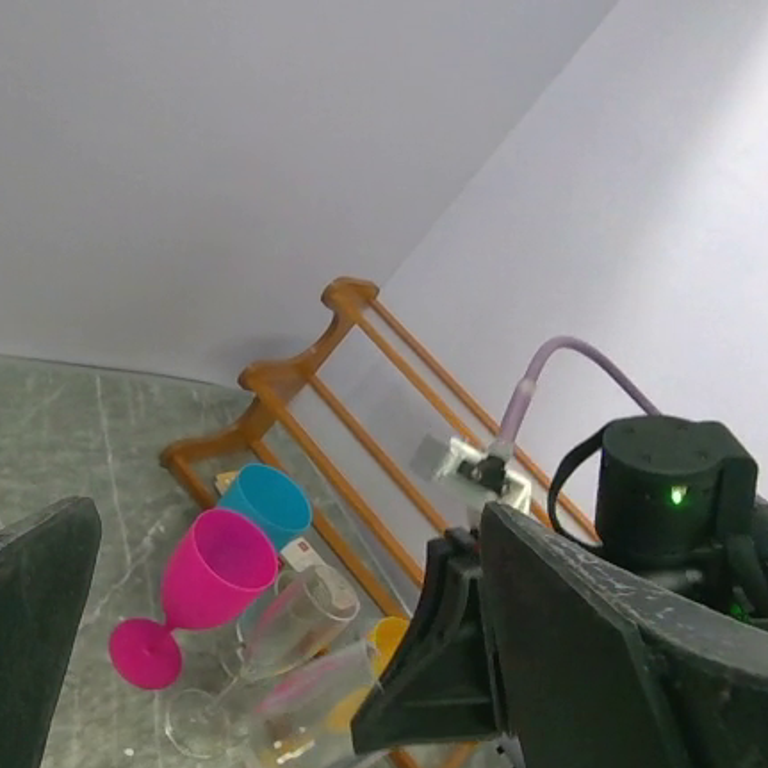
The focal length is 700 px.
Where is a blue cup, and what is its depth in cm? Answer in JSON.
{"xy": [269, 499], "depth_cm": 70.9}
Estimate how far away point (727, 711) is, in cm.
6.0
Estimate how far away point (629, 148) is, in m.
0.88
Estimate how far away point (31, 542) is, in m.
0.12
